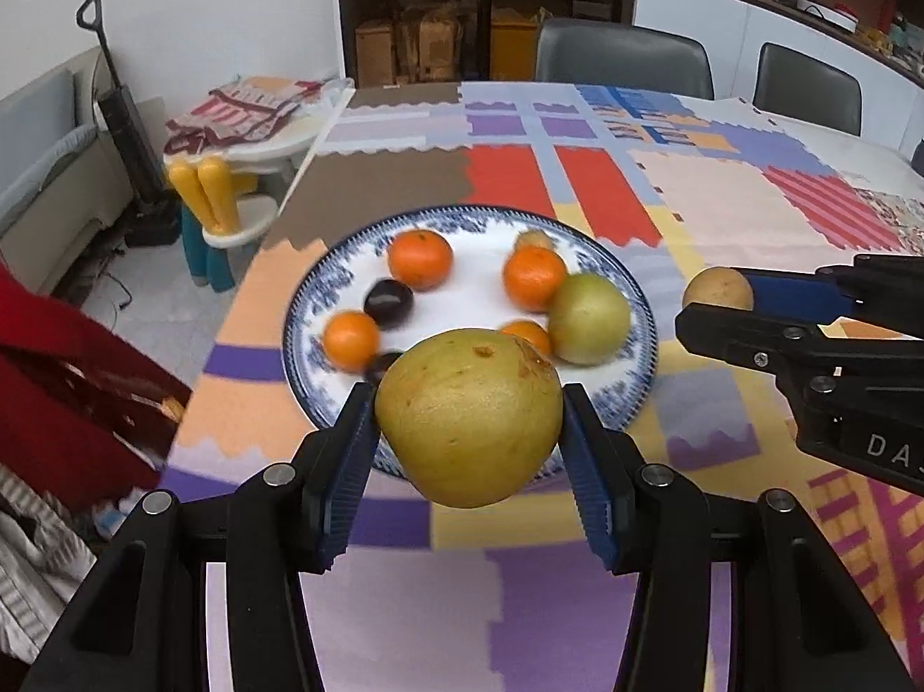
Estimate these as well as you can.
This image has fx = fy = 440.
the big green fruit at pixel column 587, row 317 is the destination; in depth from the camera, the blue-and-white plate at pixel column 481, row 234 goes closer
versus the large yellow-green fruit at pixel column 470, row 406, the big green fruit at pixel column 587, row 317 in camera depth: farther
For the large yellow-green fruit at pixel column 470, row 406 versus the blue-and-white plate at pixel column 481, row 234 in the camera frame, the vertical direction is down.
